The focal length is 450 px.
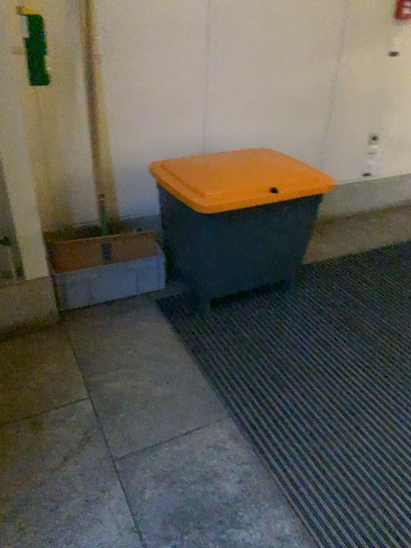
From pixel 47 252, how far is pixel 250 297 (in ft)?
3.64

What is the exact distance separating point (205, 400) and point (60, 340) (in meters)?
0.79

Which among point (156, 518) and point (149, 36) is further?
point (149, 36)

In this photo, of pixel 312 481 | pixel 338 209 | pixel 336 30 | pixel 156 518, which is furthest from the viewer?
pixel 338 209

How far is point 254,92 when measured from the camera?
8.81 ft

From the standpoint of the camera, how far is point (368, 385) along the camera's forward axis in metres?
2.01

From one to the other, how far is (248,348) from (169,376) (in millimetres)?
423

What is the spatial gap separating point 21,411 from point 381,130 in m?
2.90

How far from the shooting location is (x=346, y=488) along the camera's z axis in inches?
61.9

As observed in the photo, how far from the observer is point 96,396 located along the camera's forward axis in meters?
1.90

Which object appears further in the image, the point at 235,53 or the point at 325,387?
the point at 235,53

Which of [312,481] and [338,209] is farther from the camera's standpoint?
[338,209]

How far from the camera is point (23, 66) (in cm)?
210

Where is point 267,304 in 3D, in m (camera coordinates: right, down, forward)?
(0.35, 0.20, 2.53)

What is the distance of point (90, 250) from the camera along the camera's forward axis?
2424 mm

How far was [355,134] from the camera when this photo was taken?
10.4 feet

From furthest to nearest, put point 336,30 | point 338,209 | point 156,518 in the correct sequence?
point 338,209, point 336,30, point 156,518

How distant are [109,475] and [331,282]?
1724 mm

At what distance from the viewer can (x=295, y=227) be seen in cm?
233

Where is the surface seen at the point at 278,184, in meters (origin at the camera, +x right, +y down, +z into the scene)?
(0.35, -0.40, 2.16)

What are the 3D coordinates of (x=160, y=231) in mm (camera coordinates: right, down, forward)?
(-257, -215, 2652)

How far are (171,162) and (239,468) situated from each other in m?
1.55

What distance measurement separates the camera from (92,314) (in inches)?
93.7
